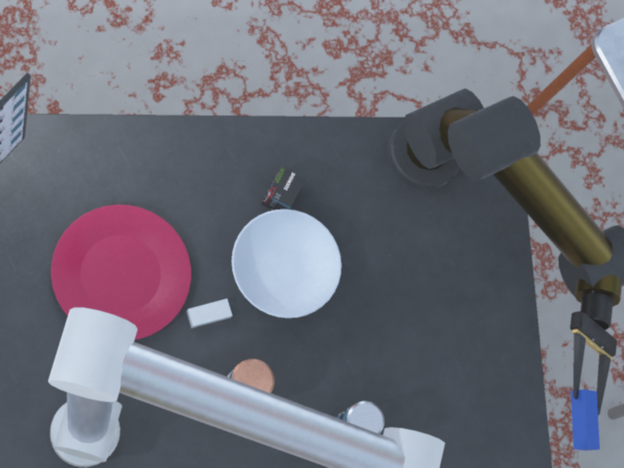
The camera is separated from the block at 585,420 by 9 feet.
Between the spot at pixel 287,422 and the spot at pixel 370,423, the nearer to the camera turns out to be the spot at pixel 287,422.
How much farther the spot at pixel 393,110 is than the spot at pixel 311,239 from the camera: 3 feet.
For the spot at pixel 466,388 versus the spot at pixel 501,90, closer to the camera is the spot at pixel 466,388.
Of the spot at pixel 610,397 and the plate at 122,267, the shallower in depth is the plate at 122,267.
The bowl at 286,263 lies at roughly 9 feet from the camera.
